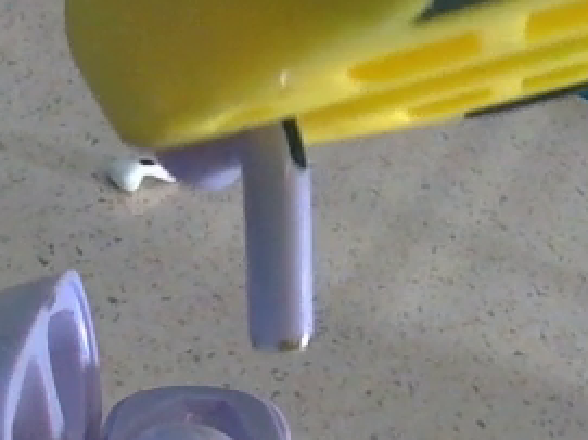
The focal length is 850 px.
Question: How far into the scene is the spot at pixel [192, 128], counting from the camera? [centimeters] Number only.
Answer: 6.9

Question: What is the distance between the camera and the spot at pixel [40, 165]? [centimeters] Number only.
Answer: 35.3

Question: How long would a straight line from the spot at pixel [68, 72] to the spot at pixel [419, 293] be? [centimeters] Number only.
Answer: 20.2

Question: Camera-to-spot at pixel [207, 246] range? [centimeters] Number only.
Answer: 34.9

Question: Along the viewing direction, how far away is the spot at pixel [72, 209]? [centimeters] Number only.
Answer: 33.9

Question: How far away does the spot at pixel [283, 44] sit from the point where this was shot? [centimeters] Number only.
Answer: 5.6

Question: distance camera the spot at pixel [419, 293]
[centimeters] Number only.
Answer: 37.1

